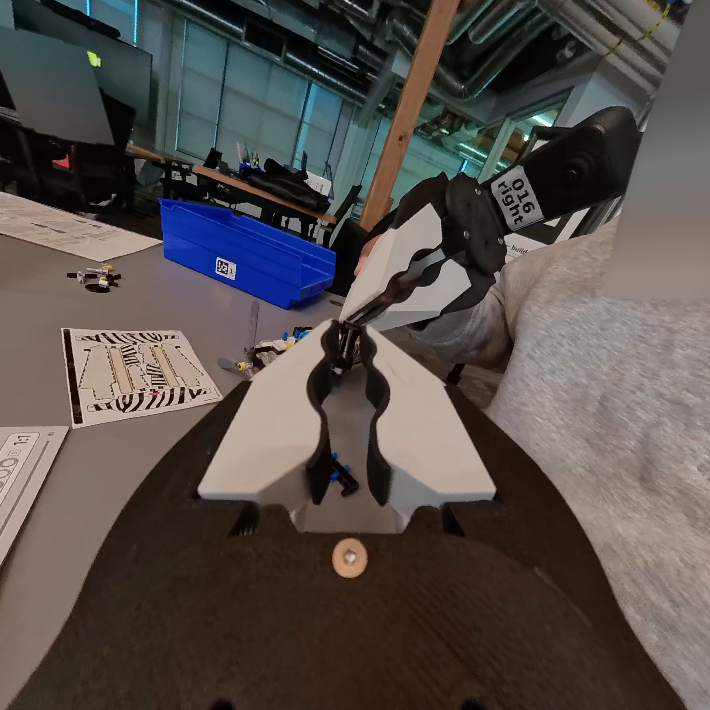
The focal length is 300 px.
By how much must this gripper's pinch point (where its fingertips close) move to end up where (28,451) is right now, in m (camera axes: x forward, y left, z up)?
(0.031, 0.201, -0.074)

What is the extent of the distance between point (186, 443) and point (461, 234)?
0.202m

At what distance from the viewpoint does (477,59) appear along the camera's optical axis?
10.365 feet

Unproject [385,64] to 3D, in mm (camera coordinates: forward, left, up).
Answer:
(3989, -404, 3890)

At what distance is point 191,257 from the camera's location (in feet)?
1.817

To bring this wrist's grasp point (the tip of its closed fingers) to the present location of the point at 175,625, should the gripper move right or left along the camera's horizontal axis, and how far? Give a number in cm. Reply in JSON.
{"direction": "left", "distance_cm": 2.6}

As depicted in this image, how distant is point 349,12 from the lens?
3.392 m

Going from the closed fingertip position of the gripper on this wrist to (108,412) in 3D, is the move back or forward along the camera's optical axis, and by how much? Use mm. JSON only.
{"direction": "forward", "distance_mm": 77}

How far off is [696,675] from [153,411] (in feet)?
1.203

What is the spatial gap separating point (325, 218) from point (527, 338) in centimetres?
158.7

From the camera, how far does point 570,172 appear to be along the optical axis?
172mm

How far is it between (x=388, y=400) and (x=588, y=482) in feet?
0.718

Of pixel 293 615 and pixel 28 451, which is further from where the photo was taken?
pixel 28 451

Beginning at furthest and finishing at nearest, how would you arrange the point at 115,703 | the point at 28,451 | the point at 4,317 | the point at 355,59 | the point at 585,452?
1. the point at 355,59
2. the point at 4,317
3. the point at 585,452
4. the point at 28,451
5. the point at 115,703

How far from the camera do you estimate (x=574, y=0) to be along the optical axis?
188.3 cm

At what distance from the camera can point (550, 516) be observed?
0.198 feet

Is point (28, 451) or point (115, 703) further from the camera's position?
point (28, 451)

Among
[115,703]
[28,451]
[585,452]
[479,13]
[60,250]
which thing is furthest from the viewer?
[479,13]

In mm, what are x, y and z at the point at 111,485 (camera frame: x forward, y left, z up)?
(185, 151, -81)

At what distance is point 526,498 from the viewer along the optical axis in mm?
63

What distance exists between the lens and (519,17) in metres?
2.354

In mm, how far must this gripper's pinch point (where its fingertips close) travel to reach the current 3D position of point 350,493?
154

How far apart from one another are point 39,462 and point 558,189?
0.357 metres

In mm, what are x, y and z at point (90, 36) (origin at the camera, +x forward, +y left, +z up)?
(4118, 3653, 4404)

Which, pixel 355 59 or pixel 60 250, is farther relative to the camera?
pixel 355 59

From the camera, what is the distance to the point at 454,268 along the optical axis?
20.0cm

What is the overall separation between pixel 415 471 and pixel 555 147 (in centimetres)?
20.7
